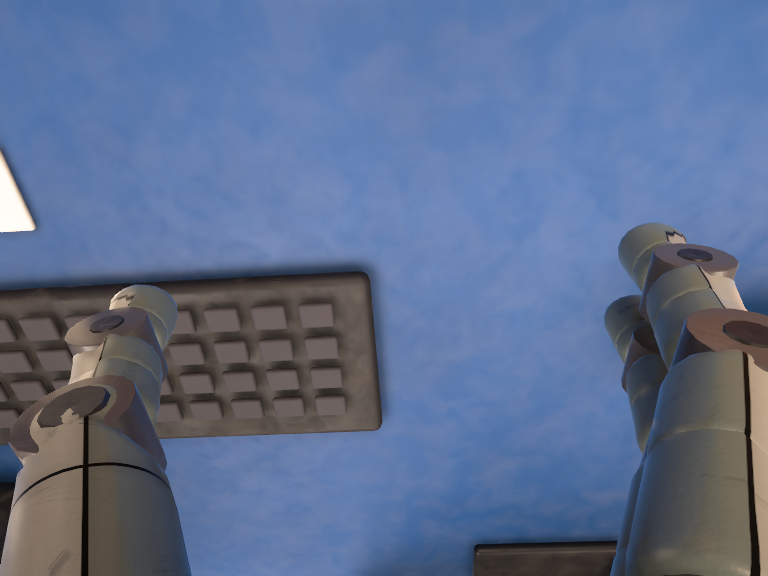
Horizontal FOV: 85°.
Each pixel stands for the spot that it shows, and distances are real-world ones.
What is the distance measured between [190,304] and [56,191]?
0.173 m

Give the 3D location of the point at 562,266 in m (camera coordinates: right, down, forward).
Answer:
(0.197, -0.024, 0.464)

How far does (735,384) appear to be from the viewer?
2.23 inches

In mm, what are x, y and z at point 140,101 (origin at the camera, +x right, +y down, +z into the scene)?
(-227, -174, 392)

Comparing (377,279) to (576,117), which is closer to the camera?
(576,117)

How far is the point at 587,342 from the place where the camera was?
509mm

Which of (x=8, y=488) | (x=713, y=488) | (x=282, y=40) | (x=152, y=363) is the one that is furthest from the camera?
(x=8, y=488)

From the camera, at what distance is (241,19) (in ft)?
1.185

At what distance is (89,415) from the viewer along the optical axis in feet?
0.243

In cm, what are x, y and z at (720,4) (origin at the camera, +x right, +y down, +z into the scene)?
(28.1, -23.7, 35.2)

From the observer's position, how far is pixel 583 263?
1.515 ft

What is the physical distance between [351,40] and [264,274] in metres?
0.250

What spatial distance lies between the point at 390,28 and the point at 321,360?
1.134 ft

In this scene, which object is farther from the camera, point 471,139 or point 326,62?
point 471,139

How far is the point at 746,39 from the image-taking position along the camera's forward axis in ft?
1.192

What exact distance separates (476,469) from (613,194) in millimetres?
417

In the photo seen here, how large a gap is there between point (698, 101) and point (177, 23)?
0.471m

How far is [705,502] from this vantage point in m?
0.043

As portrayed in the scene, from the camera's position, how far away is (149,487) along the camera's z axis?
0.065 m

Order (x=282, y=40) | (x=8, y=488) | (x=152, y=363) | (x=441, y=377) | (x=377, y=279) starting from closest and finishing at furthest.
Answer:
(x=152, y=363), (x=282, y=40), (x=377, y=279), (x=441, y=377), (x=8, y=488)

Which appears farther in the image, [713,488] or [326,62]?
[326,62]

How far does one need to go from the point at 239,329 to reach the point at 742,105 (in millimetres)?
539

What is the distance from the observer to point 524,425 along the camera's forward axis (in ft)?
1.879
